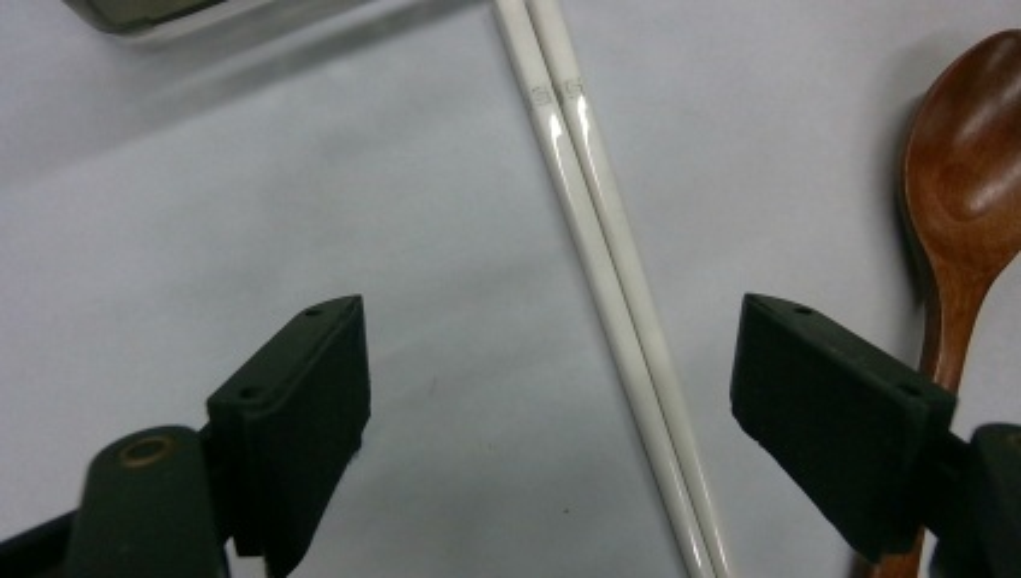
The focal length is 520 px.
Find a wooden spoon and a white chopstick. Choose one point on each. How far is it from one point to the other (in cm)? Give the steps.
Wooden spoon: at (962, 157), depth ≈ 13.5 cm
White chopstick: at (518, 34), depth ≈ 14.3 cm
Offset across the image ≈ 12.1 cm
Depth offset = 14.3 - 13.5 = 0.8 cm
Distance = √(offset across the image² + depth offset²) = √(12.1² + 0.8²) = 12.1 cm
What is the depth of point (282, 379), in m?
0.068
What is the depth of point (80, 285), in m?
0.125
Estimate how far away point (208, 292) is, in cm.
12.8
